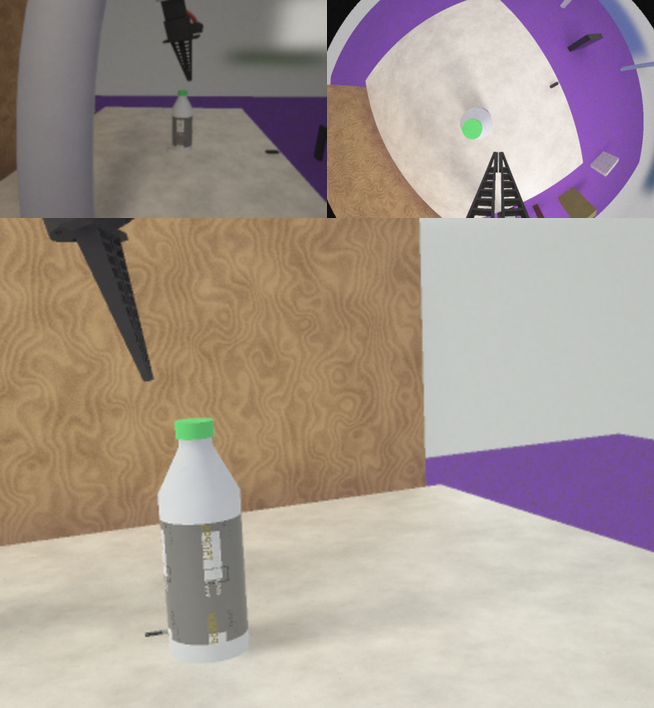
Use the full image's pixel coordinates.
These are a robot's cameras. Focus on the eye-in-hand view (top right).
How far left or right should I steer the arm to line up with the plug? Just about 19.0 cm to the right.
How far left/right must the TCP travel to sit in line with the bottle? Approximately 3.5 cm to the left.
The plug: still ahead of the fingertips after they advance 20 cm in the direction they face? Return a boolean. true
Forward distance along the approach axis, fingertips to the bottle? 3.9 cm forward.
